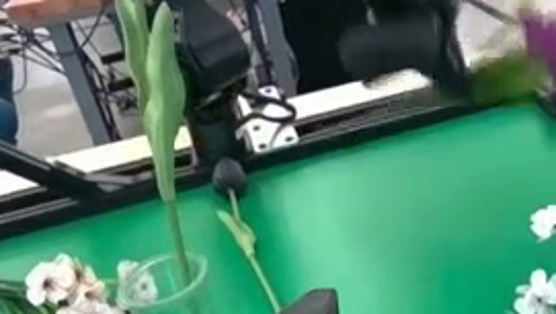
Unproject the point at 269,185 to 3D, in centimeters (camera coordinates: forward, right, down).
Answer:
(72.4, -0.6, 3.1)

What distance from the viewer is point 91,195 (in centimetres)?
77.1

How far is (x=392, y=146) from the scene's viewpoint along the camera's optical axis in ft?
2.414

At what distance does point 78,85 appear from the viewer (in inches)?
87.97

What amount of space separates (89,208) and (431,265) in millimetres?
403

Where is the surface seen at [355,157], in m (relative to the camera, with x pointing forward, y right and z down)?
(0.736, 0.088, 0.000)

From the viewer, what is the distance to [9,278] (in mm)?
695

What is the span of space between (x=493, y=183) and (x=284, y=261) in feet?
0.707

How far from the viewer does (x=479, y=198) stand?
60.8 centimetres

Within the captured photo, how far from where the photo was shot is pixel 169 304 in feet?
1.917

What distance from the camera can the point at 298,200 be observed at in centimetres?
68.4

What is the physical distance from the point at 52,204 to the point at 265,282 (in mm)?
317

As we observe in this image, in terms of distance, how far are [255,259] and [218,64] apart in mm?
206

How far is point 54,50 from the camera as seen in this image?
7.272 feet

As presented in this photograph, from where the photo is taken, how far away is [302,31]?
9.258 feet

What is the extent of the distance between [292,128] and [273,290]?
10.79 inches

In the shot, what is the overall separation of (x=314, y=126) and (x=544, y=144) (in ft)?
0.894

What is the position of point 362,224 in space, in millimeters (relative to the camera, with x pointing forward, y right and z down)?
(615, 80, 63)
